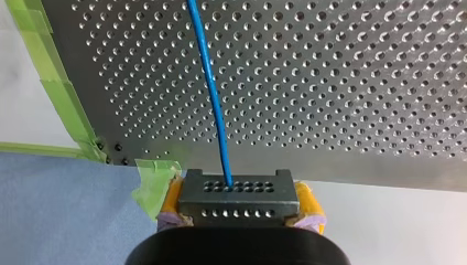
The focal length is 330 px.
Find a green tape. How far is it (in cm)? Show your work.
Position in the image: (158, 171)
Edges: (152, 220), (158, 161)
Apparent size = √((158 - 152)² + (220 - 161)²) = 59 px
Real size ≈ 8.7 cm
Depth = focal length · real size / apparent size = 330 · 8.7 / 59 = 48.7 cm
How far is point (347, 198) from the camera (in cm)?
50.7
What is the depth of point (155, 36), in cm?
35.4
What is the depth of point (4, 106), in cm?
47.5
